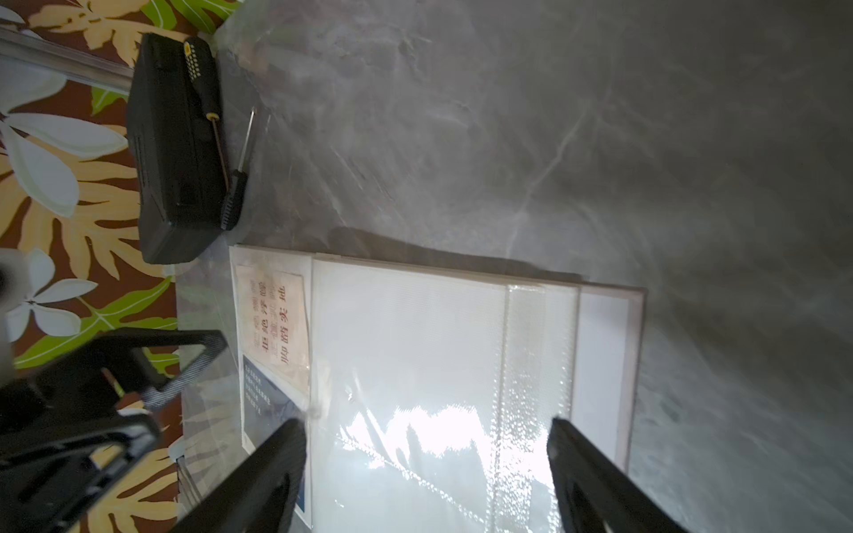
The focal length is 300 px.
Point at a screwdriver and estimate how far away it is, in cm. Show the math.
Position in the image: (232, 206)
Edge pixels: (227, 230), (253, 107)
Apparent span = √((253 − 227)² + (230 − 107)²) = 126 px
Physical span ≈ 13.6 cm
Distance from the camera = focal length × physical span / apparent span = 300 × 13.6 / 126 = 32.4 cm
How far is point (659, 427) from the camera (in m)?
0.12
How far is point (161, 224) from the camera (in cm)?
35.1
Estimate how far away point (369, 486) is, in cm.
22.0
